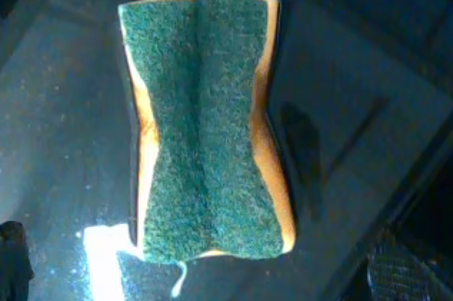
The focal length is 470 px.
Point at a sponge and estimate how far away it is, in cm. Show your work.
Pixel: (209, 127)
Edge pixels: (139, 131), (269, 123)
Span in pixels = √((269 − 139)² + (131 − 123)²) = 130 px
Actual span ≈ 4.4 cm
Distance from the camera = focal length × actual span ÷ span in pixels = 470 × 4.4 ÷ 130 = 15.9 cm
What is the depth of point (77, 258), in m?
0.187
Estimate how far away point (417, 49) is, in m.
0.176
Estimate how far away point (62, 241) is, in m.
0.188
